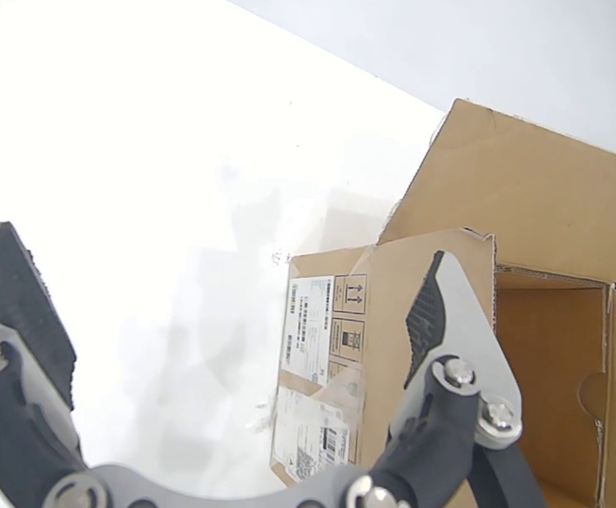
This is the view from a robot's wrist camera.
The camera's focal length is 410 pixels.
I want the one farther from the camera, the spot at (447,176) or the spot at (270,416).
the spot at (270,416)
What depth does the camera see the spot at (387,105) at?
~570mm
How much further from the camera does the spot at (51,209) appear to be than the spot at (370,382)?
~47mm
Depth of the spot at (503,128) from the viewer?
~315mm
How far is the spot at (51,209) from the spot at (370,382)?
~328mm
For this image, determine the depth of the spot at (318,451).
~352mm
